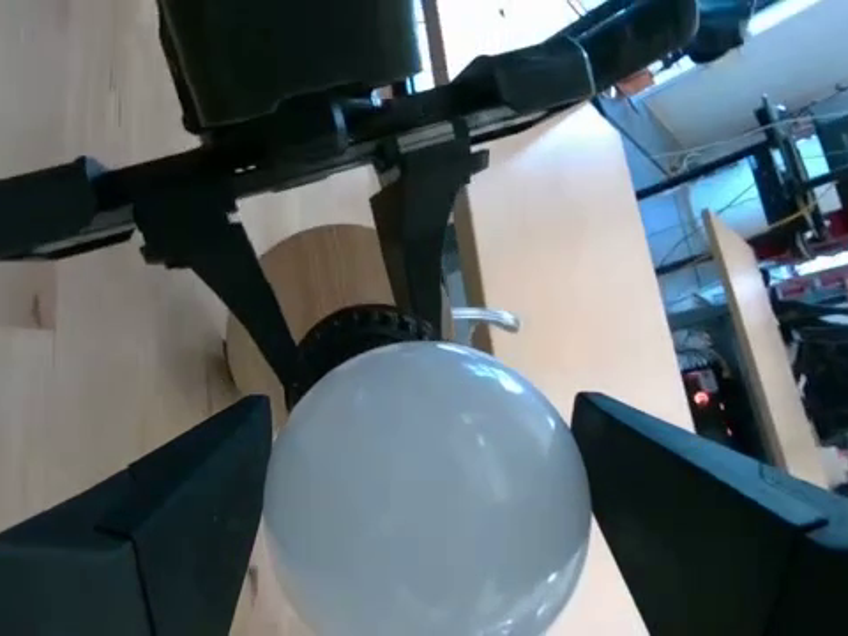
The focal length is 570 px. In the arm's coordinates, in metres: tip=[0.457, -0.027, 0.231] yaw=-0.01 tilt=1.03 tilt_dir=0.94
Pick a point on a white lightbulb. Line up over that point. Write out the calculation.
White lightbulb: at (426, 461)
Spot straight below the gripper: (428, 415)
Gap right in the picture ≈ -0.014 m
Gap up in the picture ≈ -0.011 m
Picture right, in the arm's axes = (cos(yaw), sin(yaw)) = (cos(-0.01), sin(-0.01)) = (1.000, -0.010)
Picture up, in the arm's axes = (-sin(yaw), cos(yaw)) = (0.010, 1.000)
Move = gap right · picture right + gap up · picture up = -0.014 · (1.000, -0.010) + (-0.011) · (0.010, 1.000) = (-0.014, -0.011) m
New position = tip + move = (0.457, -0.027) + (-0.014, -0.011) = (0.443, -0.038) m
Length of the move = √((-0.014)² + (-0.011)²) = 0.018 m
Lined up already (within 0.02 m)? 0.018 < 0.02, so yes
